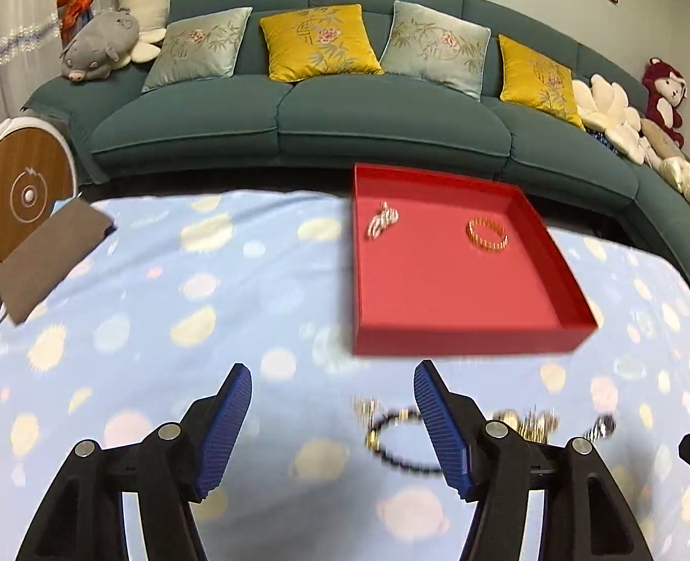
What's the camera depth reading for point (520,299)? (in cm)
31.0 centimetres.
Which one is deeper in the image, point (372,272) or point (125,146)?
Point (125,146).
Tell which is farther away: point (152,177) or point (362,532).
Point (152,177).
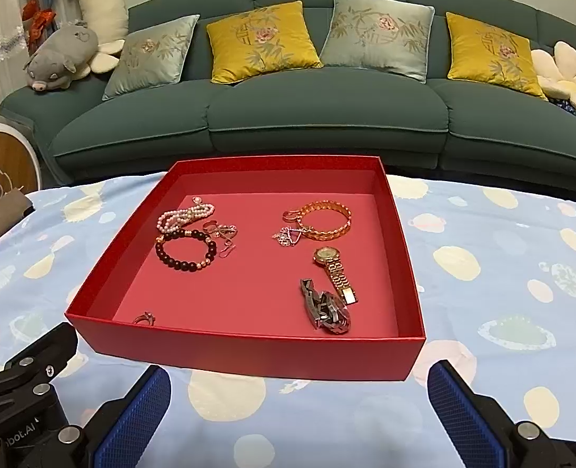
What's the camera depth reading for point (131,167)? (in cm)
105.6 centimetres.
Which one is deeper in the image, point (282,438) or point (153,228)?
Point (153,228).
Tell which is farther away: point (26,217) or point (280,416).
Point (26,217).
